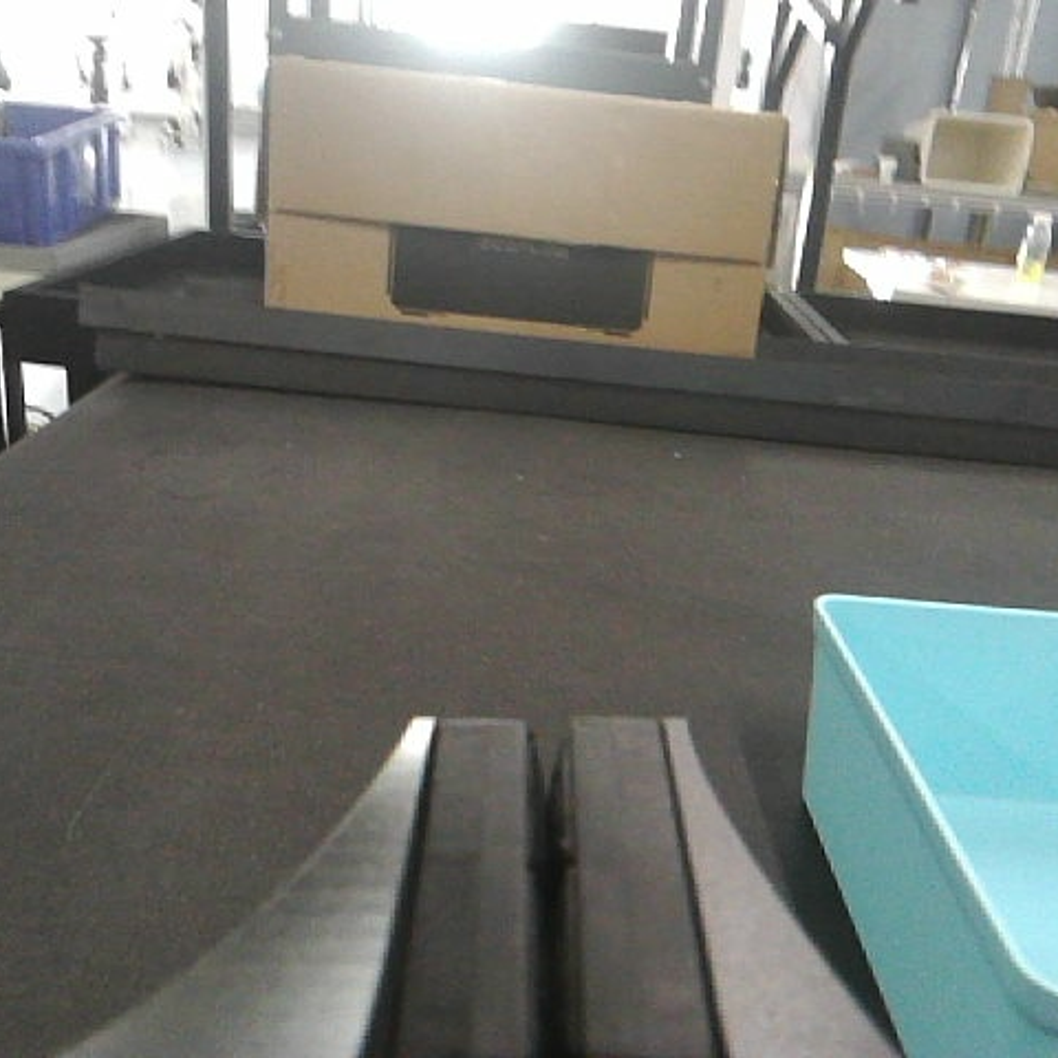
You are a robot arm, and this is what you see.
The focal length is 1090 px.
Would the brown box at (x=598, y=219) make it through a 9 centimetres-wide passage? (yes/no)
no
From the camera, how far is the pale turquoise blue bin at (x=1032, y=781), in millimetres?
roughly 533 millimetres
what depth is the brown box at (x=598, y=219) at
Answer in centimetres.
roughly 98.9 centimetres
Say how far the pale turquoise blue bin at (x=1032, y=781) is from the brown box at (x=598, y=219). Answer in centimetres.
roughly 62.4 centimetres
